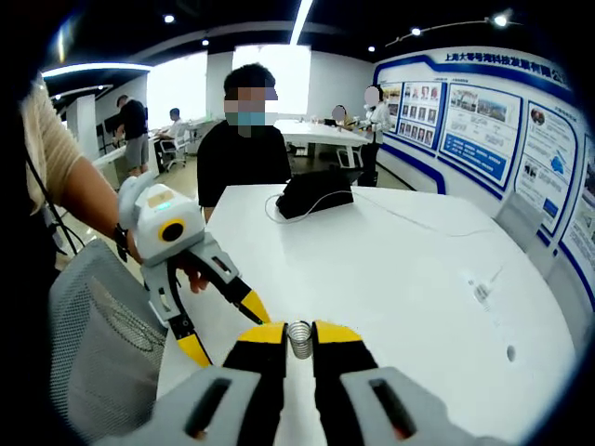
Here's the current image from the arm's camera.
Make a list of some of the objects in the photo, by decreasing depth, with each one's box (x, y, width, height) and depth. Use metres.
- white desk: [152, 116, 61, 18]; 3.170 m
- white office chair: [159, 125, 32, 46]; 2.952 m
- blue white poster board: [380, 83, 23, 50]; 2.809 m
- blue white poster board: [396, 82, 46, 67]; 2.258 m
- white office chair: [337, 147, 27, 21]; 2.077 m
- white desk: [274, 120, 97, 47]; 1.904 m

